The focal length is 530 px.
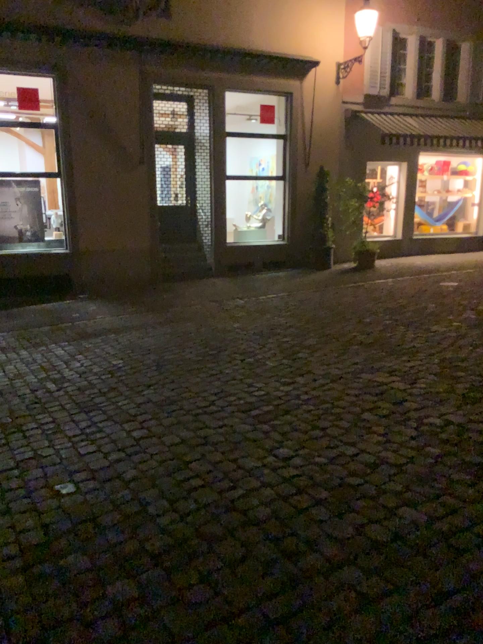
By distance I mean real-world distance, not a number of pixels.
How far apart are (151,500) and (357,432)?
147 centimetres

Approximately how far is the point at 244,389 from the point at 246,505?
5.99 ft

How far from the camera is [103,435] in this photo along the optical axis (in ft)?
12.3

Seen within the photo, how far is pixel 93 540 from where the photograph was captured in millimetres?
2555

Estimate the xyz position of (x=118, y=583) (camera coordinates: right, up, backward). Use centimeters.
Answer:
(-52, -113, -224)

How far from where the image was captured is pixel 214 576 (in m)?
2.24

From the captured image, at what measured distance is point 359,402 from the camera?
4.12 meters

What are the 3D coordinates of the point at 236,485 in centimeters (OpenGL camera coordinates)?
(-2, -95, -297)

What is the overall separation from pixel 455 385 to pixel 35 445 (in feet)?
10.7

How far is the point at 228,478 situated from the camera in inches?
121

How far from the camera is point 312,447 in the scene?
3.39 m

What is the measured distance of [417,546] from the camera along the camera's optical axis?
7.70 feet

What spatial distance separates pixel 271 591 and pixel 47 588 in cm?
95

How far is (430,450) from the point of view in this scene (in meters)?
3.24

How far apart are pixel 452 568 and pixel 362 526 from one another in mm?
453

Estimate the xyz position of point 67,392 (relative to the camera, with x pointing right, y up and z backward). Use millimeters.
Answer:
(-1529, -687, -4715)

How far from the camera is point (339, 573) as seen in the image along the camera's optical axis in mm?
2203
